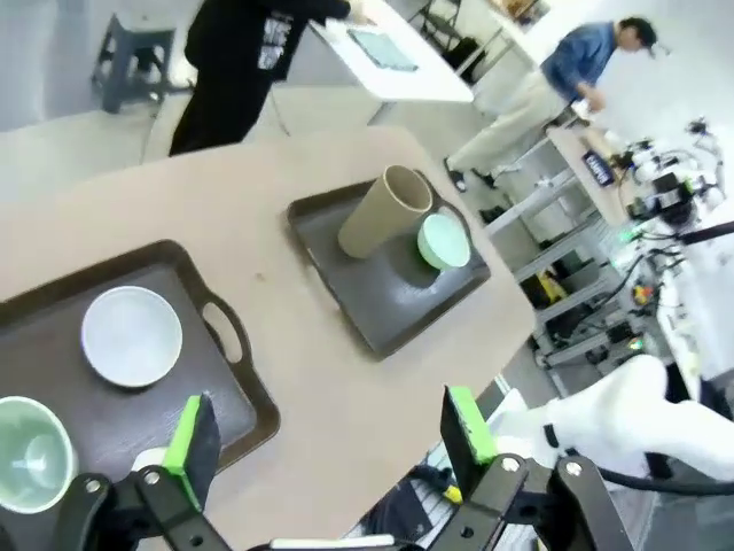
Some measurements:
**How much further from the camera does point 619,44 appear to be than point 365,256?**
100.6 cm

**How much further from the camera does point 306,131 appear to be than point 428,428?**
147.7 cm

**How much further from the camera does point 528,180 appear to be than point 129,522?**
343.9 cm

**Estimate how far point 365,256 lies from point 528,180 in the physical scene.**
334.2 cm

**Report the depth value at point 86,364.**
40.2 cm

**Please give distance of point 428,428 from point 306,131.**
184.7 cm

